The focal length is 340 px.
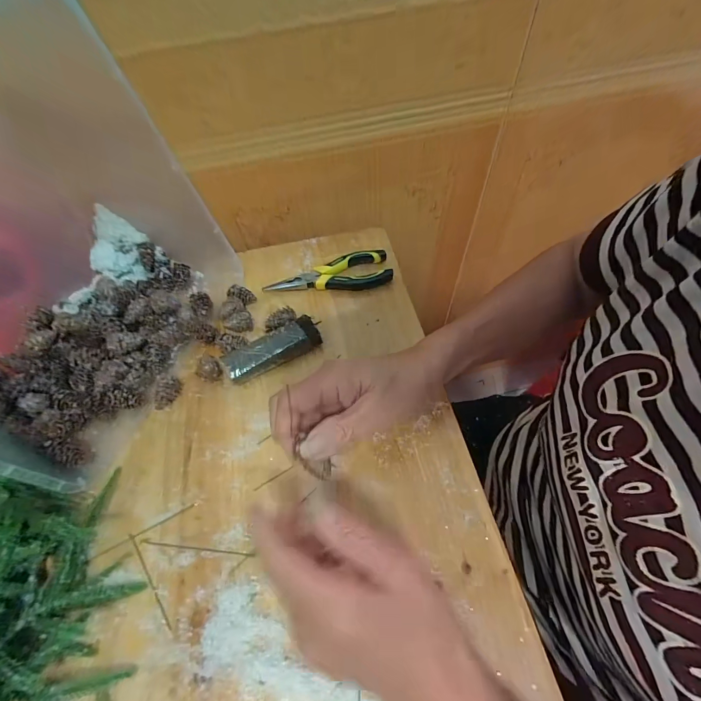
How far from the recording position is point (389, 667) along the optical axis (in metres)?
0.162

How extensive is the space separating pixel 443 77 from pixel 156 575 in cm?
64.9

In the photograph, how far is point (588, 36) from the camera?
40.4 cm

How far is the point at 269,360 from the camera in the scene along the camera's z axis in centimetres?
36.9

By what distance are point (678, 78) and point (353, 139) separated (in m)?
0.454

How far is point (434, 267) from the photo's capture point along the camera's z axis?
684 millimetres

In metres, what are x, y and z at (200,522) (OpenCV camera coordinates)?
(-0.133, 0.152, 0.304)

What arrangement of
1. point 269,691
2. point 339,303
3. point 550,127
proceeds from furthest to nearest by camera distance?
1. point 550,127
2. point 339,303
3. point 269,691

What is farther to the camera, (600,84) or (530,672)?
(600,84)

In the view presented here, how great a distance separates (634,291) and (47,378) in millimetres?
538

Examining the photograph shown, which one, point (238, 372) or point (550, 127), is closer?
point (238, 372)

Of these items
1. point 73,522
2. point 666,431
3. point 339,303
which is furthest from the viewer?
point 339,303

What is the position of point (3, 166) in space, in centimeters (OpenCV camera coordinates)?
(-39.8, -21.1, 39.5)

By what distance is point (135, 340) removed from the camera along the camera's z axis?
370mm

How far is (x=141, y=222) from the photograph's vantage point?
45.7 centimetres

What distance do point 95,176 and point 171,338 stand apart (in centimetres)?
22.0

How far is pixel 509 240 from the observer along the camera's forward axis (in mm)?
639

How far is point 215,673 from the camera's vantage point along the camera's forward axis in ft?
0.819

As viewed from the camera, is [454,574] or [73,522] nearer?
[454,574]

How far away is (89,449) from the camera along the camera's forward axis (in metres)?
0.336

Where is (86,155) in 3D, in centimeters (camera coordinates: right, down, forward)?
(-29.5, -21.8, 38.5)

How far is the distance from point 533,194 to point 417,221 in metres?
0.194
